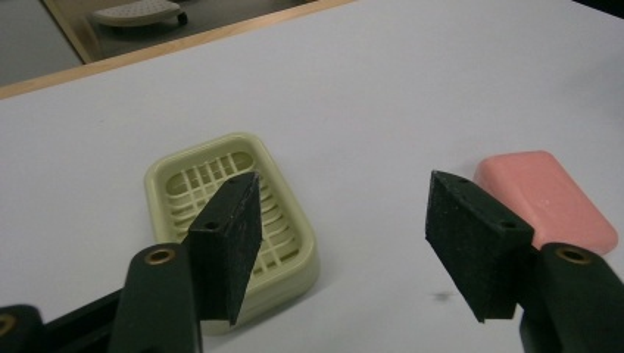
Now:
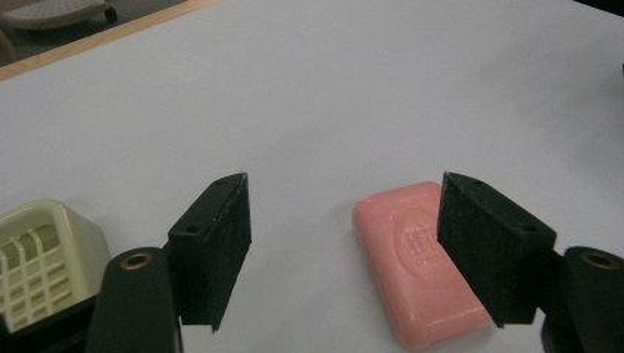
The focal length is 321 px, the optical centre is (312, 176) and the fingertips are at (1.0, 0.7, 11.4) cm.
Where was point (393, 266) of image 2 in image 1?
[520, 202]
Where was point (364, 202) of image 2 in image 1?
[487, 160]
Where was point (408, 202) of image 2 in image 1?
[525, 162]
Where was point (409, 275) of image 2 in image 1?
[535, 209]
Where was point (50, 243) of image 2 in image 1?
[241, 166]
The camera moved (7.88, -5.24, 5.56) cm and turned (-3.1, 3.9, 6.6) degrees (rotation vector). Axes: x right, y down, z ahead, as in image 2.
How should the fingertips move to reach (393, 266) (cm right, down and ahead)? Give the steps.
Match in image 1: (520, 202)
Lens distortion: small
Without the rotation = (520, 202) rotated by (3.1, -3.9, -6.6) degrees = (491, 162)
Parallax in y = 162 - 266 = -104 px
Pixels from centre = 162 - 176 = -14 px
Depth = (focal length * move down - pixels from centre * move ahead) / parallax = (321 * (-5.24) - (-14) * 5.56) / (-104) = (-1682.04 - (-77.84)) / (-104) = -1604.2 / (-104) = 15.4 cm
Right of the camera = (x - centre x) * depth / focal length = (393 - 312) * 15.4 / 321 = 3.9 cm
Down from the camera = (y - centre y) * depth / focal length = (266 - 176) * 15.4 / 321 = 4.3 cm
Offset = (right, down, depth) - fingertips = (3.9, 4.3, 15.4) - (1.0, 0.7, 11.4) = (2.9, 3.6, 4.0) cm
Is that point where the fingertips would close? no
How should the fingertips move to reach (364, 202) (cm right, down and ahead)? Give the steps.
Match in image 1: (487, 160)
Lens distortion: small
Without the rotation = (487, 160) rotated by (3.1, -3.9, -6.6) degrees = (457, 125)
Parallax in x = 457 - 364 = 93 px
Pixels from centre = 457 - 312 = 145 px
Depth = (focal length * move right - pixels from centre * move ahead) / parallax = (321 * 7.88 - 145 * 5.56) / 93 = (2529.48 - 806.2) / 93 = 1723.28 / 93 = 18.5 cm
Right of the camera = (x - centre x) * depth / focal length = (364 - 312) * 18.5 / 321 = 3.0 cm
Down from the camera = (y - centre y) * depth / focal length = (202 - 176) * 18.5 / 321 = 1.5 cm
Offset = (right, down, depth) - fingertips = (3.0, 1.5, 18.5) - (1.0, 0.7, 11.4) = (2.0, 0.8, 7.1) cm
Is that point where the fingertips would close? no
